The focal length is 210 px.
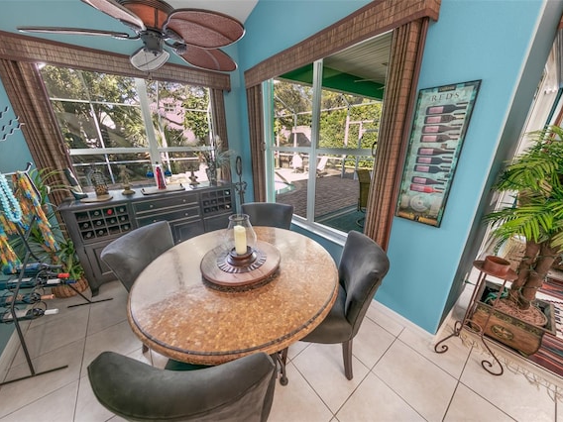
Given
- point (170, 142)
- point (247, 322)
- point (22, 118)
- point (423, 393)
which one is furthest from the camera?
point (170, 142)

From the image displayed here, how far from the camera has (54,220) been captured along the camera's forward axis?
217cm

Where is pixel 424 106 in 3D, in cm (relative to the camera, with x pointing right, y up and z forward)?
(93, 68, 132)

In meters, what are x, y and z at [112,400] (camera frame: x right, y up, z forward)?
(-0.42, -0.47, 0.51)

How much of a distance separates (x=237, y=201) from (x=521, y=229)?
3.16 m

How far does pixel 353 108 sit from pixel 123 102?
3.26 m

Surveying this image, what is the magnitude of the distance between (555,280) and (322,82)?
3331 millimetres

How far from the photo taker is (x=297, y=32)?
201cm

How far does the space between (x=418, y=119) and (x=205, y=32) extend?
4.43ft

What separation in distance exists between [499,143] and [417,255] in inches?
33.3

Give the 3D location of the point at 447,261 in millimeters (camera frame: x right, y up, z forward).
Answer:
(1146, -346, 1406)

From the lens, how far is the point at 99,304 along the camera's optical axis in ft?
6.64

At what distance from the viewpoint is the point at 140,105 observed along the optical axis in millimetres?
2506

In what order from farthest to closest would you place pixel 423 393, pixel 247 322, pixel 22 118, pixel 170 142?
pixel 170 142, pixel 22 118, pixel 423 393, pixel 247 322

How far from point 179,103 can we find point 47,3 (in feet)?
4.24

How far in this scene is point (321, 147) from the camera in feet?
7.20

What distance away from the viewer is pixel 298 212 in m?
3.82

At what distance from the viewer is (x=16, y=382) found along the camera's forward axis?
1.37 meters

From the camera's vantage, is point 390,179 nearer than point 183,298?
No

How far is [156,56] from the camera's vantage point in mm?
1175

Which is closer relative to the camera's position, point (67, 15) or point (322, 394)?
point (322, 394)

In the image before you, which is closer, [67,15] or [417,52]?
[417,52]

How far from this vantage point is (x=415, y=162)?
1430 mm
